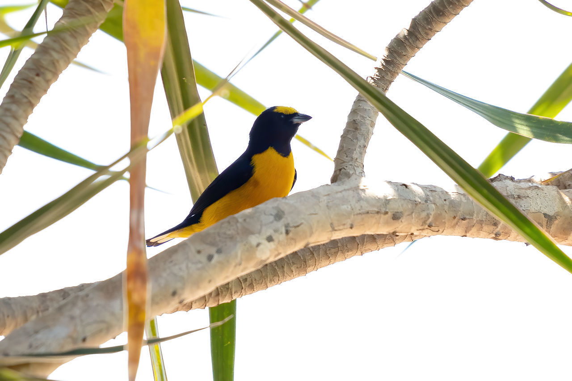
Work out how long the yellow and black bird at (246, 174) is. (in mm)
Maybe 109 millimeters.
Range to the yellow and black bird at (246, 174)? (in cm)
Estimated at 35.6 centimeters.
